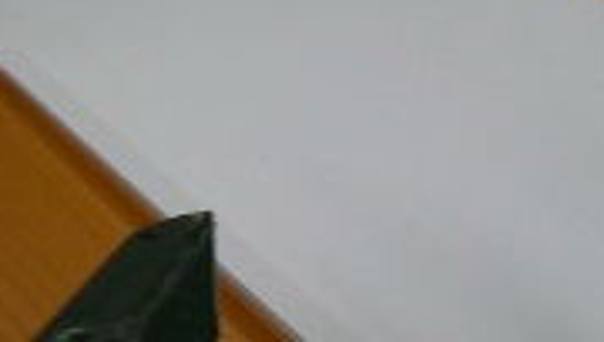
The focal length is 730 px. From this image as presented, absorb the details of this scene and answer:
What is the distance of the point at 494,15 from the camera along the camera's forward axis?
14.17 inches

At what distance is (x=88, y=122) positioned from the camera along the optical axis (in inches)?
13.84

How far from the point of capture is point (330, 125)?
32.2 cm

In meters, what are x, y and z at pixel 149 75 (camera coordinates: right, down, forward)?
(-0.074, -0.047, 0.370)

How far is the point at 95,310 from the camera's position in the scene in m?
0.075

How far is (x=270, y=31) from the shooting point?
14.98 inches

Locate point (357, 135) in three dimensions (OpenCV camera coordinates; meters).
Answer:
(0.024, -0.015, 0.315)

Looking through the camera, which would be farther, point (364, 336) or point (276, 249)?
point (276, 249)

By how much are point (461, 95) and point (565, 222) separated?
0.084 metres

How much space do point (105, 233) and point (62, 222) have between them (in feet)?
0.068

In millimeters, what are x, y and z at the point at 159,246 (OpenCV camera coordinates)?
(-17, 9, 90)

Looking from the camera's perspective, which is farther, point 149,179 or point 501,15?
point 501,15

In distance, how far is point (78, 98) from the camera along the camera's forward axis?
366mm

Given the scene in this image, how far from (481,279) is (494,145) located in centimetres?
6.9

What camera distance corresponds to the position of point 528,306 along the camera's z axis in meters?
0.239

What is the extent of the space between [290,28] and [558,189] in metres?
0.169

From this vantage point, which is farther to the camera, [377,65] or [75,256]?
[377,65]

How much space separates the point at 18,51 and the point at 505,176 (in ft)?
0.883

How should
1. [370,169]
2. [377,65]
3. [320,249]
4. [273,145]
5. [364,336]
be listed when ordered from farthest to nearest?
[377,65], [273,145], [370,169], [320,249], [364,336]

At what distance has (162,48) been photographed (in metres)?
0.386

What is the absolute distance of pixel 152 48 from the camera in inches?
15.27

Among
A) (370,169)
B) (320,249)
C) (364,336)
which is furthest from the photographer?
(370,169)

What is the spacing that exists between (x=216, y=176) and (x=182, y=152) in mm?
24
